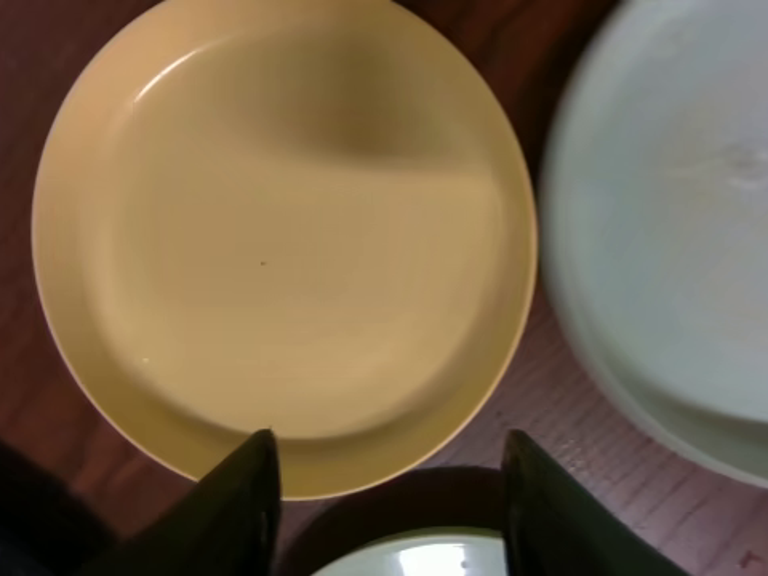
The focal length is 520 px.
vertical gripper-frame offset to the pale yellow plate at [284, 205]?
up 18 millimetres

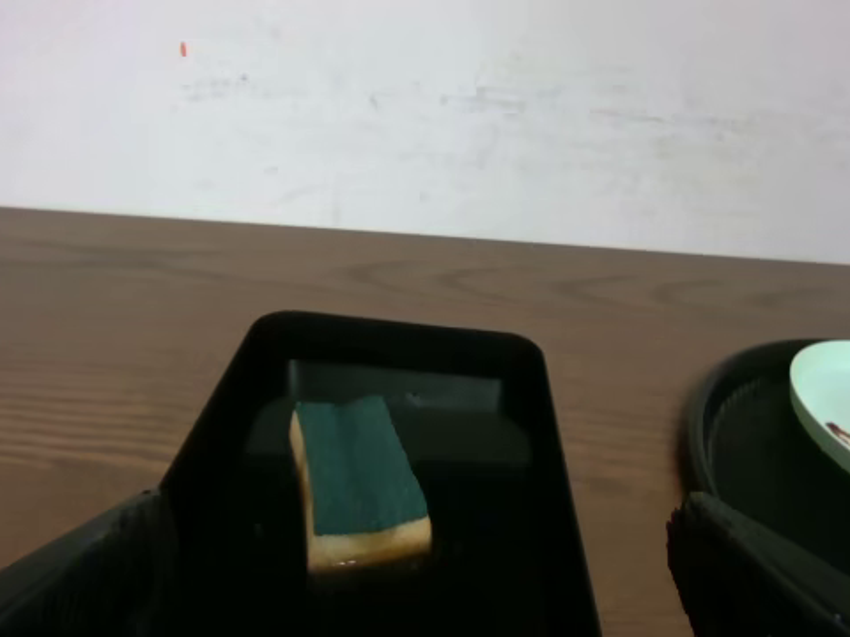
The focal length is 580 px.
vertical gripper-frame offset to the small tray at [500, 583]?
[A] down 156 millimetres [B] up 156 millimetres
[A]

